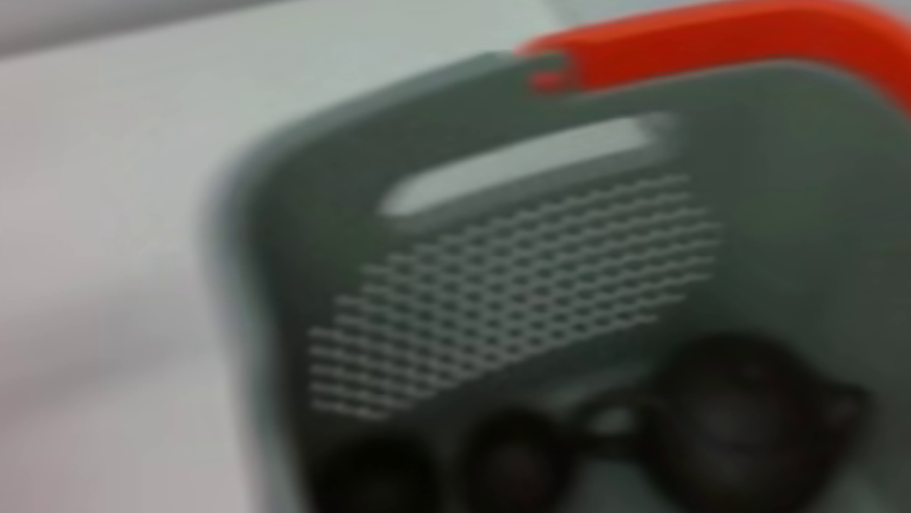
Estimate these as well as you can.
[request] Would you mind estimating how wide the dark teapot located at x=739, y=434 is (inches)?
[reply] 3.1 in.
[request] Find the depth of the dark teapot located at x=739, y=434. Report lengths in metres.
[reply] 0.496 m.
